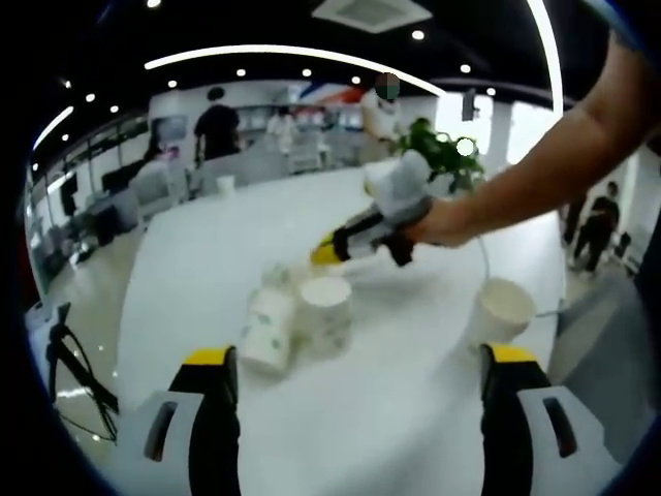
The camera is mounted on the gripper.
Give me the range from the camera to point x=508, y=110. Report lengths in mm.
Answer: 3409 mm
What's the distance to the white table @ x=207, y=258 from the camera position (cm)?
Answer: 40.8 cm
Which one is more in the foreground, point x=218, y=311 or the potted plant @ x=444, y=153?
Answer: point x=218, y=311
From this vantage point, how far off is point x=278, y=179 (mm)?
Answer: 1077 mm
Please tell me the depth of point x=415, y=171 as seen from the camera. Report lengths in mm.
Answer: 218 mm
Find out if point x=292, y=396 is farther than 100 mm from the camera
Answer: yes
